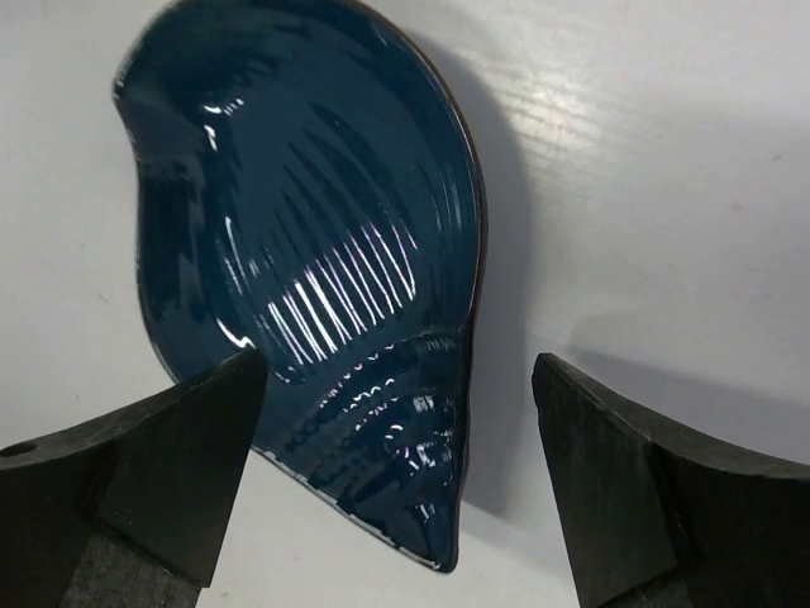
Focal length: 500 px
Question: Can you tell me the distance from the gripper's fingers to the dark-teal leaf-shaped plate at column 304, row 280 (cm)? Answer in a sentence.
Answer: The distance separating the dark-teal leaf-shaped plate at column 304, row 280 from the fingertips is 5.7 cm.

